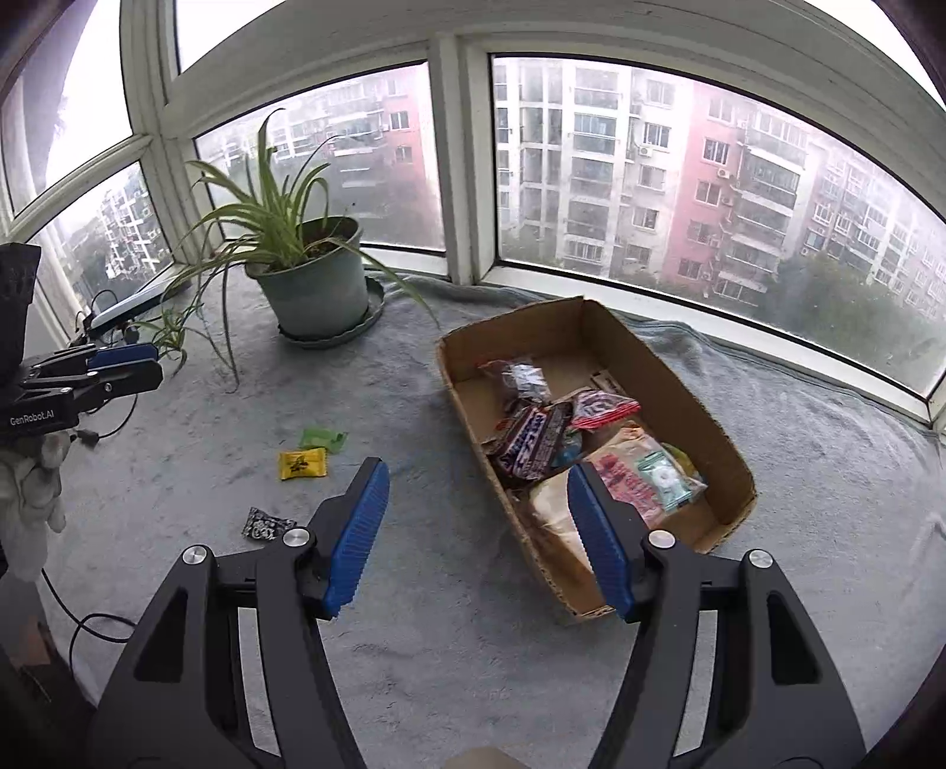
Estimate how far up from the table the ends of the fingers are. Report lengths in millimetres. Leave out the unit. 151
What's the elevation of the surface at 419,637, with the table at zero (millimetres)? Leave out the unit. 0
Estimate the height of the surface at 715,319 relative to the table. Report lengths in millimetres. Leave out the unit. 19
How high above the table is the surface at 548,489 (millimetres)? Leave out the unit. 37
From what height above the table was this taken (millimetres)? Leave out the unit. 269
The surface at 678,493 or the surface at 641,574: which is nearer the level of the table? surface at 678,493
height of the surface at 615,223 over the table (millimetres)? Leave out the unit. 106
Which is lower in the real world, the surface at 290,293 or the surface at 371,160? surface at 290,293
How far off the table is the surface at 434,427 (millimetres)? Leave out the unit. 0
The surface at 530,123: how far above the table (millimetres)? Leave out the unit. 218
